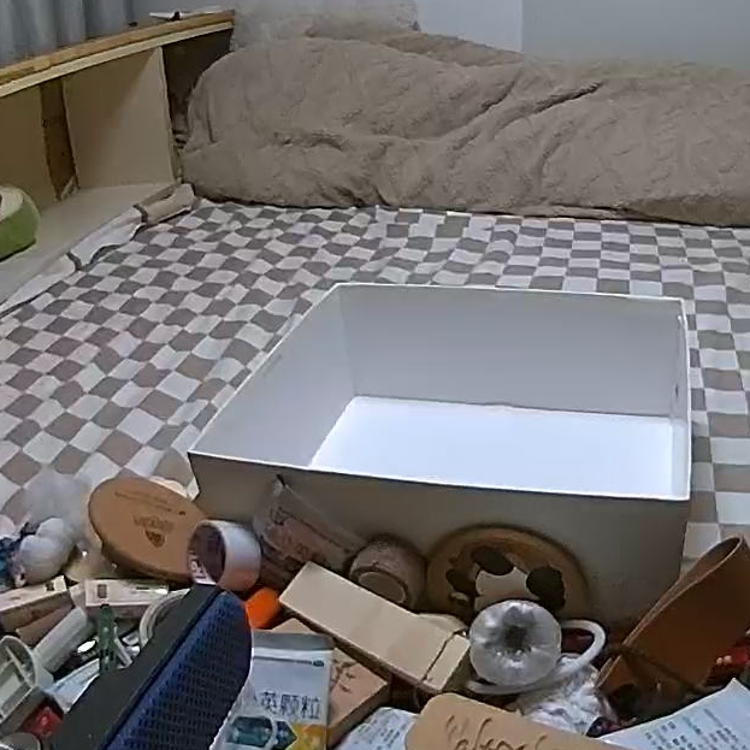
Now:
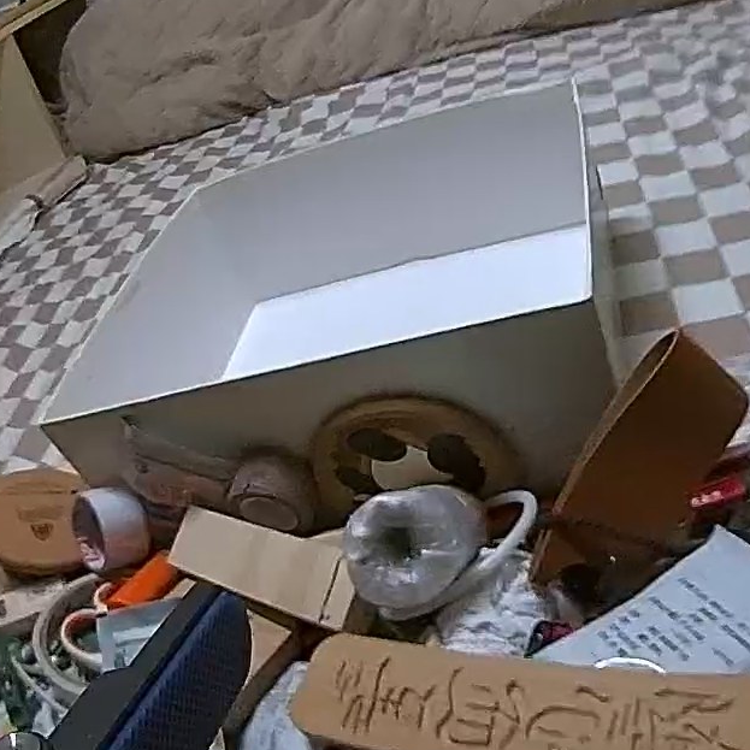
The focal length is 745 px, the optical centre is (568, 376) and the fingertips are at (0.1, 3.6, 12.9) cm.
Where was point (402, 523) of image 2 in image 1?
[523, 626]
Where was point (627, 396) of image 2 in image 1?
[697, 575]
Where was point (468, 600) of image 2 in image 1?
[549, 691]
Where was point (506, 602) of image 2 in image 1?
[575, 699]
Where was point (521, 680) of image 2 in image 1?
out of view
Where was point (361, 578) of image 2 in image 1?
[482, 657]
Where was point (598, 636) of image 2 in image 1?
[645, 735]
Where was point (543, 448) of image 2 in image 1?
[615, 596]
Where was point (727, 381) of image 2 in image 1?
out of view
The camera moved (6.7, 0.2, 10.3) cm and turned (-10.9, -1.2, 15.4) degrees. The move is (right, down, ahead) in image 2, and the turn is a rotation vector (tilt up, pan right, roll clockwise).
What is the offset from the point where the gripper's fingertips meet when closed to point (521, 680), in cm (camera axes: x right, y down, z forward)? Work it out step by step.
Match in image 1: out of view, so can't triangulate
Estimated depth ≈ 21.9 cm
Right of the camera ≈ -1.4 cm
Down from the camera ≈ 9.5 cm
From the fingertips = (right, down, depth) - fingertips = (-1.4, 9.5, 21.9) - (0.1, 3.6, 12.9) = (-1.5, 5.9, 9.0) cm
Between the fingers? no
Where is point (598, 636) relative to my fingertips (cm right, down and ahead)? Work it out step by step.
Match in image 1: (645, 735)
Lens distortion: too large to triangulate
Estimated depth ≈ 23.7 cm
Right of the camera ≈ 1.0 cm
Down from the camera ≈ 8.6 cm
From the fingertips = (right, down, depth) - fingertips = (1.0, 8.6, 23.7) - (0.1, 3.6, 12.9) = (0.9, 5.0, 10.8) cm
Between the fingers? no
